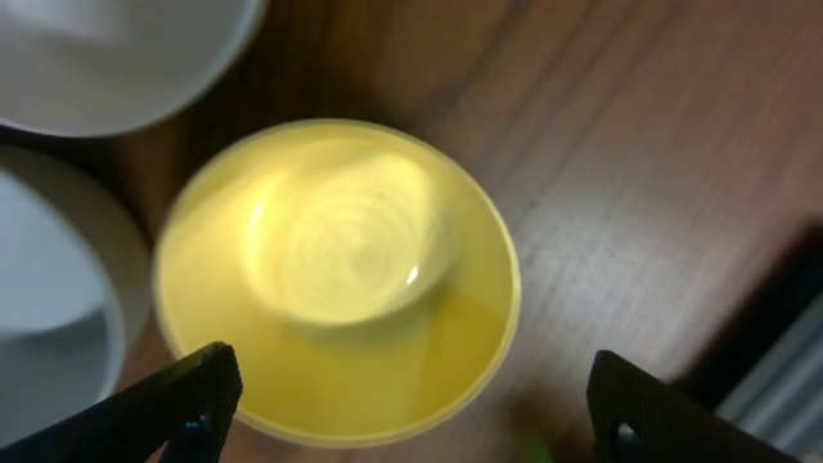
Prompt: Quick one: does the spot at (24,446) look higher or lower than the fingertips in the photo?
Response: Lower

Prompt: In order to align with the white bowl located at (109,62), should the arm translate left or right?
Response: Left

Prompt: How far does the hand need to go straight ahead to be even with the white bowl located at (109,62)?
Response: 3.6 inches

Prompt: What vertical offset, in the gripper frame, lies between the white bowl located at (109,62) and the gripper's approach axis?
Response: Up by 2.5 inches

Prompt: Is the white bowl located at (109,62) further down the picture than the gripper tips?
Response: No

